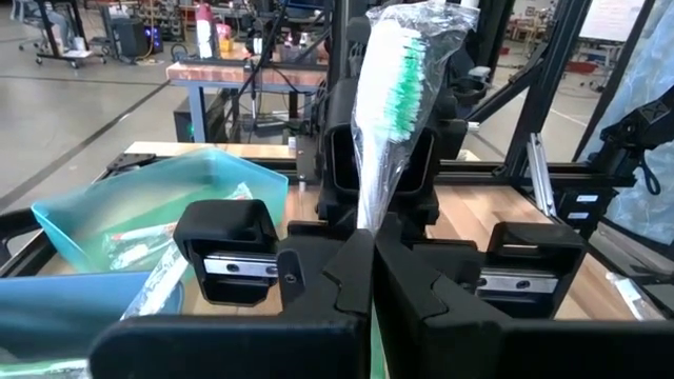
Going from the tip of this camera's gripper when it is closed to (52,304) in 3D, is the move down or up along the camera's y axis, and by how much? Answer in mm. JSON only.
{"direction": "down", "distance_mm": 77}

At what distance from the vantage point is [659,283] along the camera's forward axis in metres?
1.806

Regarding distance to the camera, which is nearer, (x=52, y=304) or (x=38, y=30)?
(x=52, y=304)

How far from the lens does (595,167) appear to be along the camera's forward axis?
736 mm

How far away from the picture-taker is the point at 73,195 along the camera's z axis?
43.0 cm

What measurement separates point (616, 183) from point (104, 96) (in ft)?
15.842

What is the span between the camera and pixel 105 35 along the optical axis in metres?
5.105

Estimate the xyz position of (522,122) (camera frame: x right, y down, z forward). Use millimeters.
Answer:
(338, -128, 624)

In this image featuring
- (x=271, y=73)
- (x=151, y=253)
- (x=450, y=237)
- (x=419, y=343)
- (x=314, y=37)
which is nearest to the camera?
(x=419, y=343)

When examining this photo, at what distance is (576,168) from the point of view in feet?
2.426

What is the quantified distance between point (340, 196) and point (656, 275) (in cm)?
244.4

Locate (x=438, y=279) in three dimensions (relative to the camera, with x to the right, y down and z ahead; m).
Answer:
(0.021, 0.019, 0.072)

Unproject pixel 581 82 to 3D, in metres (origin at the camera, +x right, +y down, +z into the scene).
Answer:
(3.669, -1.657, 5.099)

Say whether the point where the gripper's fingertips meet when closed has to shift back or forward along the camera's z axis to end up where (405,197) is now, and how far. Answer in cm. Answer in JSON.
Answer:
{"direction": "forward", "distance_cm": 6.8}

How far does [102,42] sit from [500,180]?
6.341 meters

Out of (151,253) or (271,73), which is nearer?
(151,253)

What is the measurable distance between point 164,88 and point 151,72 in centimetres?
96.8

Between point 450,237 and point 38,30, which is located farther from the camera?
point 38,30

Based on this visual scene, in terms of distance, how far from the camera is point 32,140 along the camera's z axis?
2799mm

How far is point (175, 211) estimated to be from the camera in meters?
0.518

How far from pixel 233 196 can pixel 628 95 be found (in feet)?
8.021

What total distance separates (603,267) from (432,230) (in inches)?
9.35

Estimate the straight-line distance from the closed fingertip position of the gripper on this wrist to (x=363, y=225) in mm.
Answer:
12

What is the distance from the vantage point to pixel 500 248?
16.2 centimetres

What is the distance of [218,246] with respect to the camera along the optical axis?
0.171m

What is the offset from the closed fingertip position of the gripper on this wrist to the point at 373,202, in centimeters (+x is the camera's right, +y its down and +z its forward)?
(0.2, -1.5, 1.0)

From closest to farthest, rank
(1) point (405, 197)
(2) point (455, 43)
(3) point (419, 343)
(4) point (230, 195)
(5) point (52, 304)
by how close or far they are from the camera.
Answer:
(3) point (419, 343), (2) point (455, 43), (1) point (405, 197), (5) point (52, 304), (4) point (230, 195)
